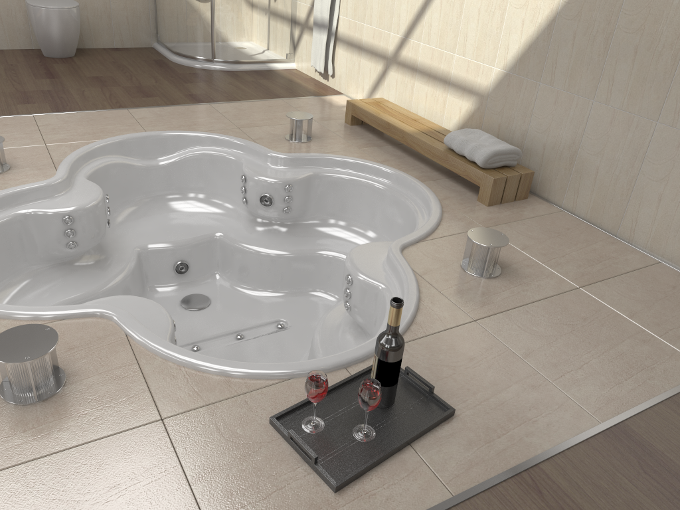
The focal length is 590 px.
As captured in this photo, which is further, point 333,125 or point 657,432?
point 333,125

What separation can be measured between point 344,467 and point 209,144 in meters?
2.25

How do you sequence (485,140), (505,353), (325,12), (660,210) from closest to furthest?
1. (505,353)
2. (660,210)
3. (485,140)
4. (325,12)

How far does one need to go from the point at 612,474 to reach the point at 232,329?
180 cm

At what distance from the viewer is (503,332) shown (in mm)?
1843

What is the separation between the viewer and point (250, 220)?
123 inches

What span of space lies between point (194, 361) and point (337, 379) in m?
0.38

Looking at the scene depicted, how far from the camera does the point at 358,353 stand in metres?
1.66

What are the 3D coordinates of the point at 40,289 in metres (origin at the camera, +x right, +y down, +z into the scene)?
(-1.26, 0.15, 2.47)

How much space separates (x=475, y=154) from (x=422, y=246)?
0.67m

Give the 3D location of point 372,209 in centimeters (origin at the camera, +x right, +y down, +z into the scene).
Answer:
(16, -23, 301)

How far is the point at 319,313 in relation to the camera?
2.94 meters

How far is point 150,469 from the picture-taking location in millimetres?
1281

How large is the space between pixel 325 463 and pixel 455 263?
3.56 feet

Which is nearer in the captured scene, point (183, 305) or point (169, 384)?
point (169, 384)

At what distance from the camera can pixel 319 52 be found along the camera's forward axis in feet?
14.0

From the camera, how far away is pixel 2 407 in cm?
140

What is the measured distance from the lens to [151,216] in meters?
3.14

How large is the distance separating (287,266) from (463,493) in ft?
6.04

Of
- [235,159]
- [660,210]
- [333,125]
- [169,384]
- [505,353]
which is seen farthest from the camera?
[333,125]

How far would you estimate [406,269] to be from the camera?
82.1 inches

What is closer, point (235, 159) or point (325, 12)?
point (235, 159)

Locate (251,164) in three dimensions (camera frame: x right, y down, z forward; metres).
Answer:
(-0.45, -0.46, 3.01)
